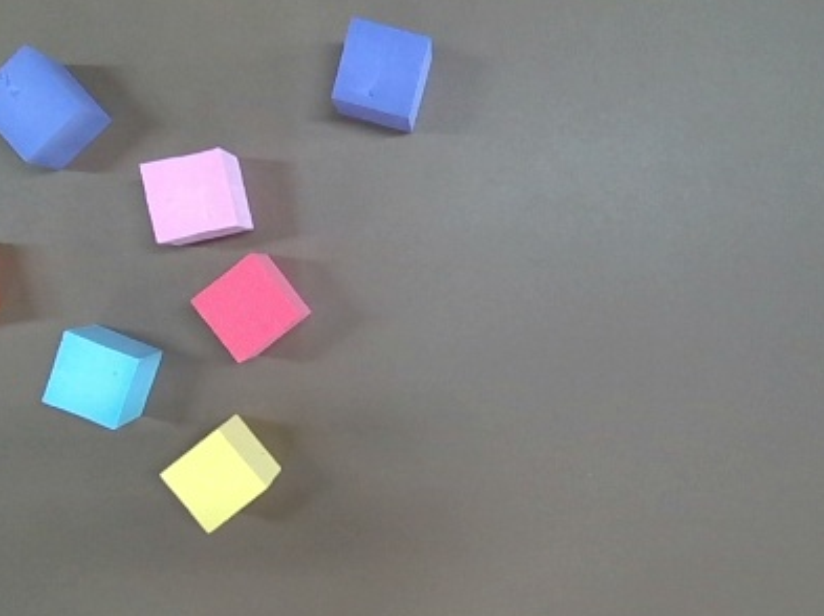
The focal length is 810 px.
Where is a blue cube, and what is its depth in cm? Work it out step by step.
Location: (30, 101)
Endpoints: (8, 142), (72, 78)
Span in pixels = √((72 − 8)² + (142 − 78)²) = 91 px
True span ≈ 6.7 cm
Depth = focal length × true span / span in pixels = 810 × 6.7 / 91 = 59.6 cm
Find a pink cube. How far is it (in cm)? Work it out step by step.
Location: (193, 193)
Endpoints: (150, 207), (242, 186)
Span in pixels = √((242 − 150)² + (207 − 186)²) = 94 px
True span ≈ 6.9 cm
Depth = focal length × true span / span in pixels = 810 × 6.9 / 94 = 59.5 cm
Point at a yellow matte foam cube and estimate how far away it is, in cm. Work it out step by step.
Location: (227, 468)
Endpoints: (184, 504), (261, 442)
Span in pixels = √((261 − 184)² + (504 − 442)²) = 99 px
True span ≈ 7.7 cm
Depth = focal length × true span / span in pixels = 810 × 7.7 / 99 = 63.0 cm
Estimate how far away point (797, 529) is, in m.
0.68
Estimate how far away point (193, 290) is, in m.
0.67
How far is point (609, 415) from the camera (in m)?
0.67
